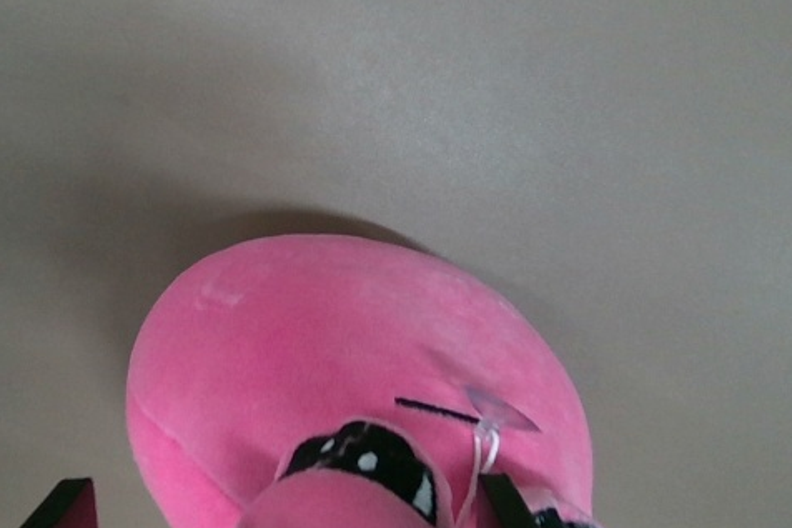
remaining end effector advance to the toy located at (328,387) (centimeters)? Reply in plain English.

Projected onto the approach axis, the distance from the fingertips to the toy located at (328,387) comes to 2.3 centimeters.

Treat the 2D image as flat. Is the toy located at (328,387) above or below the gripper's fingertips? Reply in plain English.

The toy located at (328,387) appears above the gripper's fingertips in the 2D image.

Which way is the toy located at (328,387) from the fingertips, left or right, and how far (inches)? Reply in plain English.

Centering the tool tip on the toy located at (328,387) calls for a sideways translation of 0.4 inches right.

